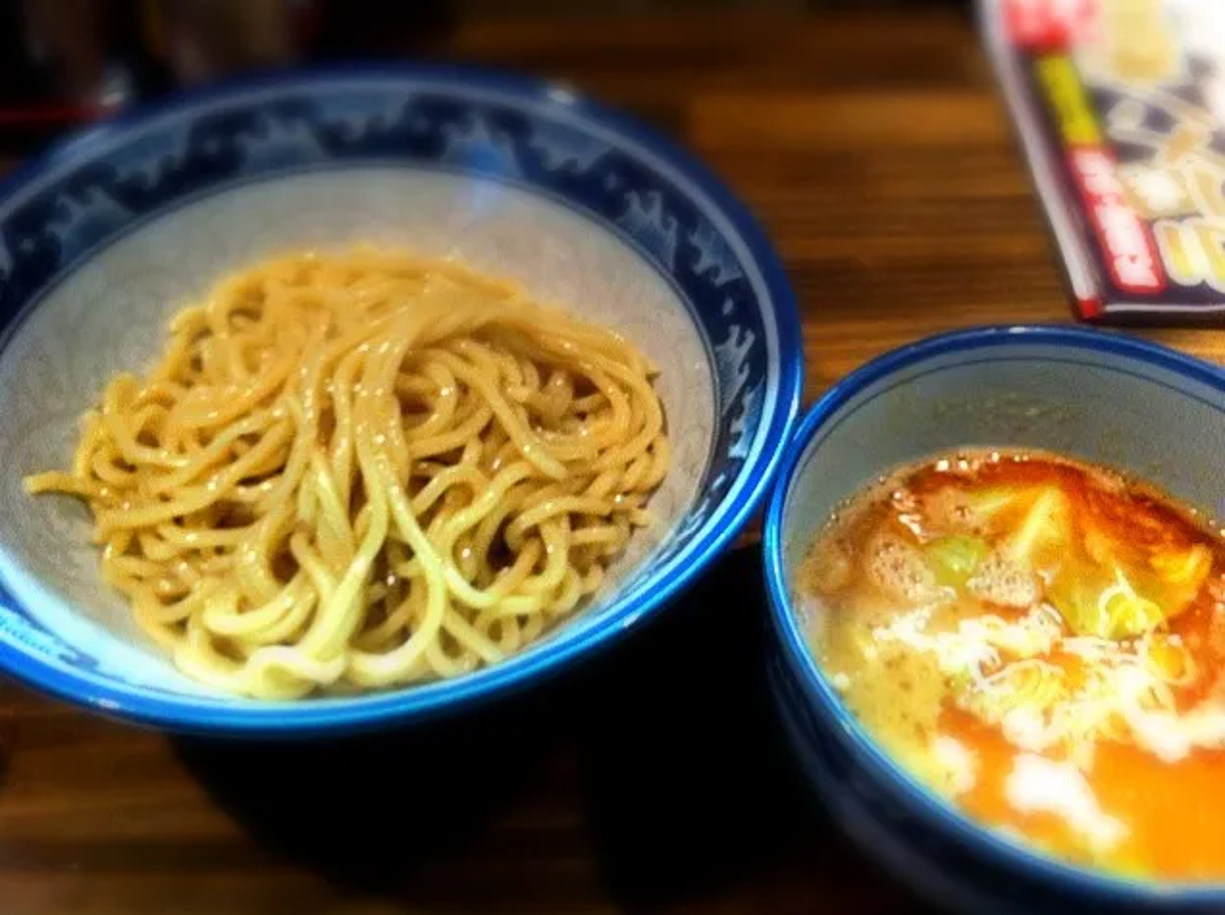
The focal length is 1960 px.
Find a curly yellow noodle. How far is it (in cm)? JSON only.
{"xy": [363, 474], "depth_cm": 47.2}
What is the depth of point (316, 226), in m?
0.544
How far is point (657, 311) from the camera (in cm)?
50.6
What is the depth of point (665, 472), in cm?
47.7
